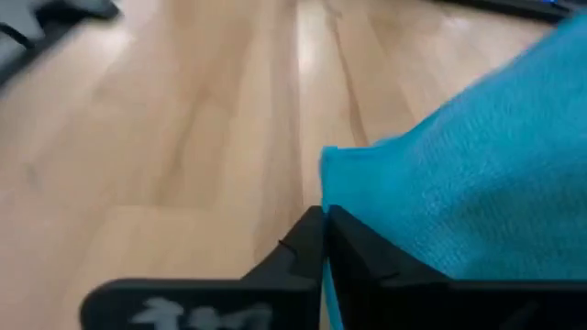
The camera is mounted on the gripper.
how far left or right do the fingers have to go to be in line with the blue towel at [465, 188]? Measured sideways from the fingers, the position of the blue towel is 50 millimeters to the right.
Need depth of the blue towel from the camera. From where the picture was taken, the blue towel is about 104 millimeters away.
